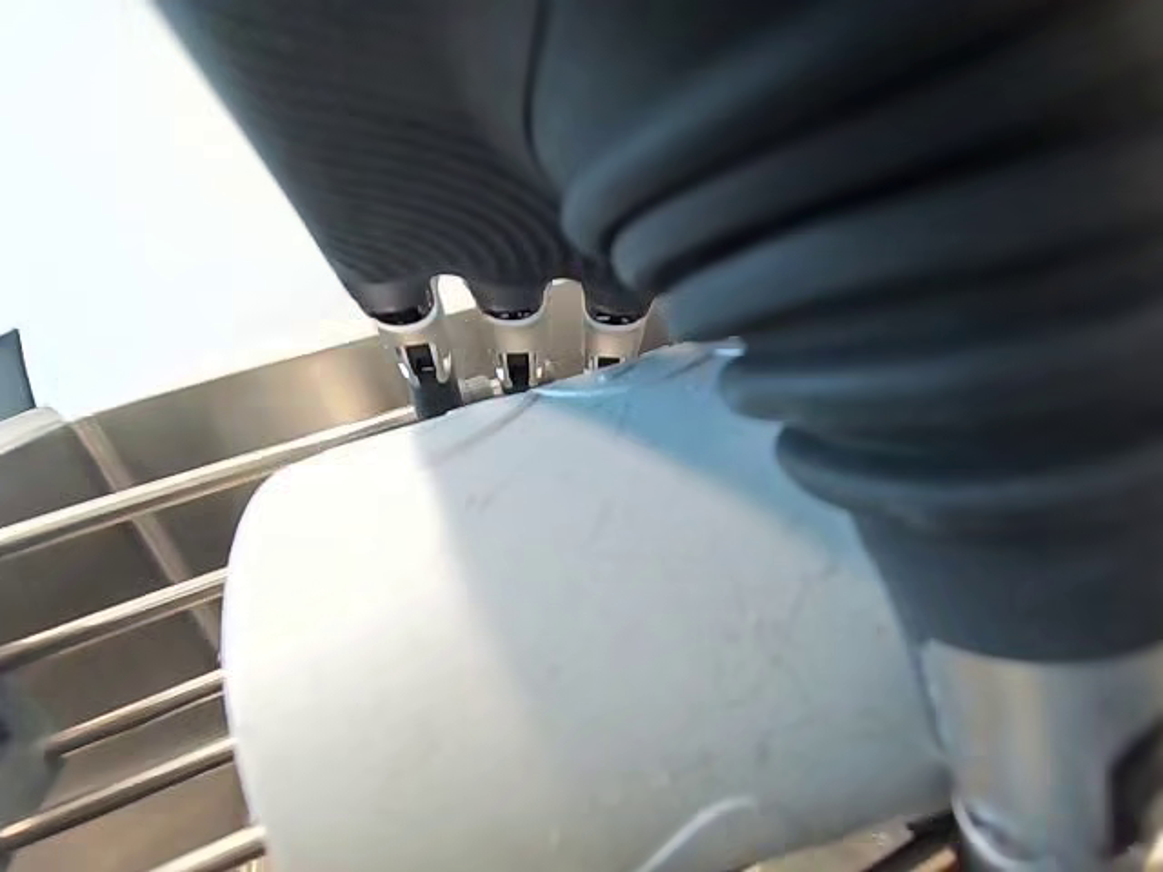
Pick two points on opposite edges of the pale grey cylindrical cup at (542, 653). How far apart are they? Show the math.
Physical size: about 7.6 cm
Edge pixels: (233, 742), (867, 560)
Size in pixels = sqrt((867 - 233)^2 + (742 - 560)^2) = 660 px
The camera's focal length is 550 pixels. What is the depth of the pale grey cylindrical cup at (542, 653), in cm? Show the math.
Distance = focal length * physical size / size in pixels = 550 * 7.6 / 660 = 6.3 cm
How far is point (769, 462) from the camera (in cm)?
7.3
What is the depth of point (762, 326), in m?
0.063
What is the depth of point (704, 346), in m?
0.080
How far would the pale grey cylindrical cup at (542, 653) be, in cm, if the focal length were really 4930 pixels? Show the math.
Distance = focal length * physical size / size in pixels = 4930 * 7.6 / 660 = 56.8 cm
